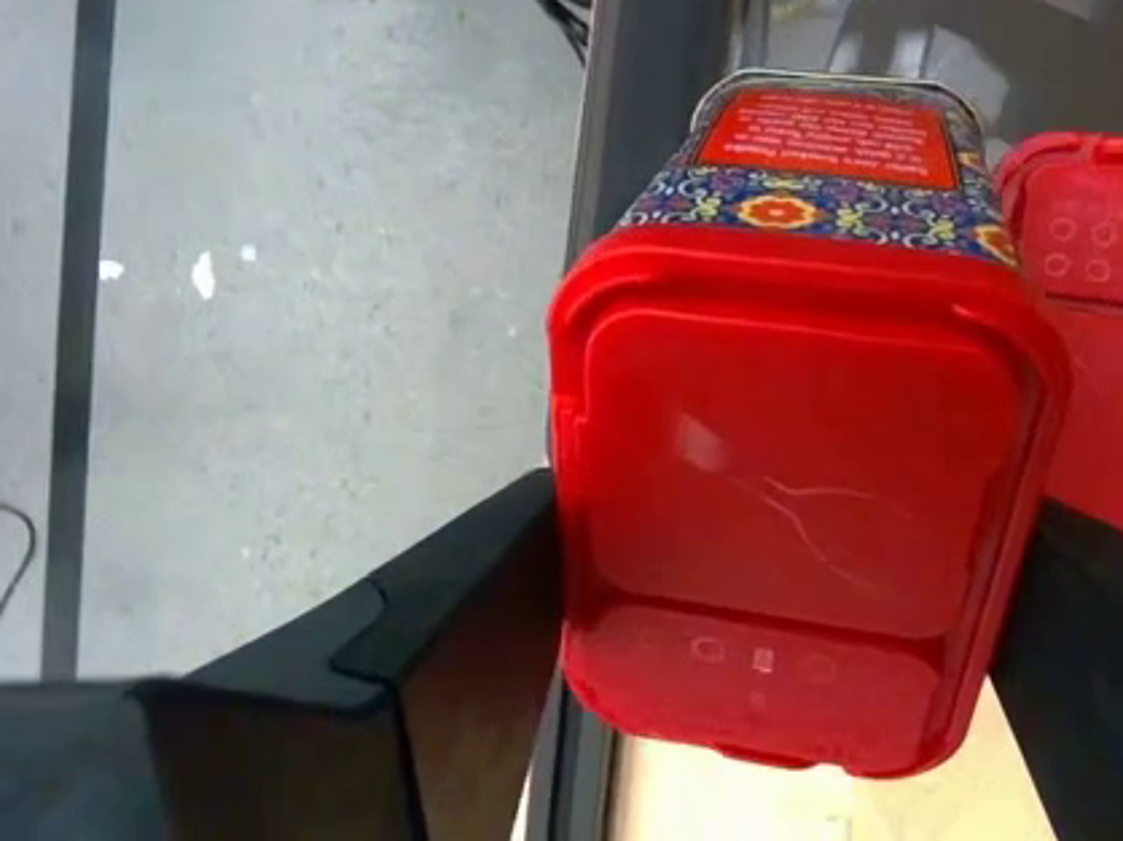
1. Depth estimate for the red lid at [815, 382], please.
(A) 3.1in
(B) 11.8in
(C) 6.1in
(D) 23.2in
(A)
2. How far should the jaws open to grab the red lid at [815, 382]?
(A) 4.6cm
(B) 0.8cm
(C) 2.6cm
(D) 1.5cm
(A)
